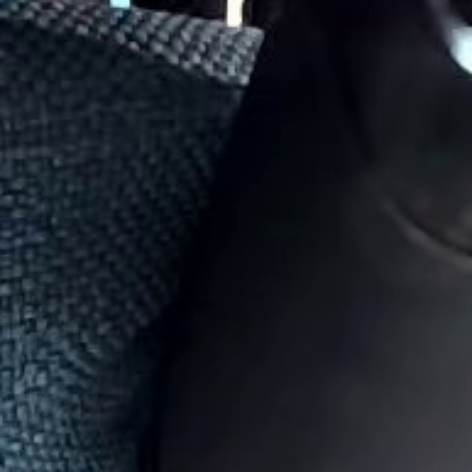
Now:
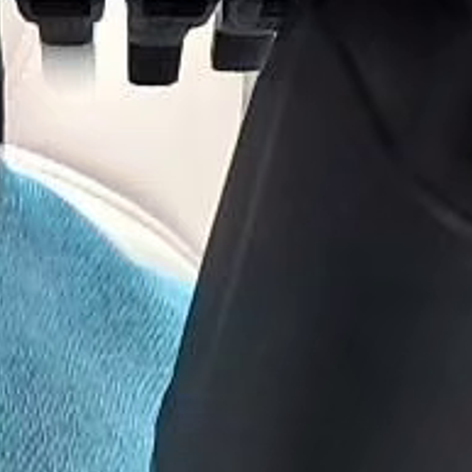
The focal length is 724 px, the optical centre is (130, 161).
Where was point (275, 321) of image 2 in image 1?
on the gripper
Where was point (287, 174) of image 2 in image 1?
on the gripper
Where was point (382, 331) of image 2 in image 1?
on the gripper
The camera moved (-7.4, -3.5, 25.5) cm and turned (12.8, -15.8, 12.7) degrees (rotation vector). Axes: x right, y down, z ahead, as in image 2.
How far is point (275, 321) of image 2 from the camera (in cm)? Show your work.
Match in image 1: it moves with the camera, so can't triangulate
Estimated depth ≈ 6.2 cm
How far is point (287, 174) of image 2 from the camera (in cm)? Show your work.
Match in image 1: it moves with the camera, so can't triangulate
Estimated depth ≈ 6.0 cm
